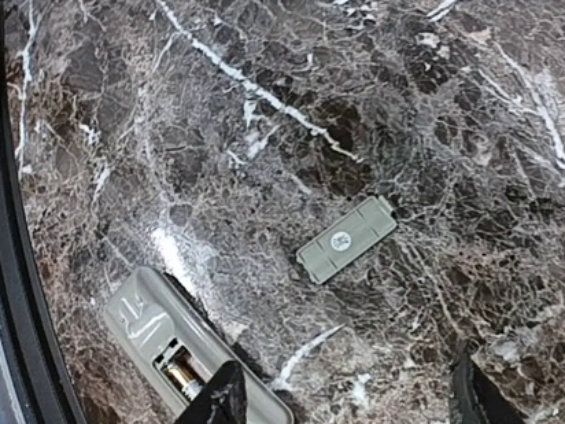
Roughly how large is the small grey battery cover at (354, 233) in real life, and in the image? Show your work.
Real span ≈ 5.9 cm
Edge pixels: (307, 270), (391, 206)
Span in pixels = sqrt((391 - 307)^2 + (270 - 206)^2) = 106 px
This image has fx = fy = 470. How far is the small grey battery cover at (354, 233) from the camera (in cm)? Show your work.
Depth = focal length * real span / span in pixels = 470 * 5.9 / 106 = 26.2 cm
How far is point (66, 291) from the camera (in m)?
0.278
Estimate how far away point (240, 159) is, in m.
0.297
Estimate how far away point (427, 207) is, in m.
0.260
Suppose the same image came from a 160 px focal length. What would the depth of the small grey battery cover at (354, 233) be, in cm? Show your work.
Depth = focal length * real span / span in pixels = 160 * 5.9 / 106 = 8.9 cm
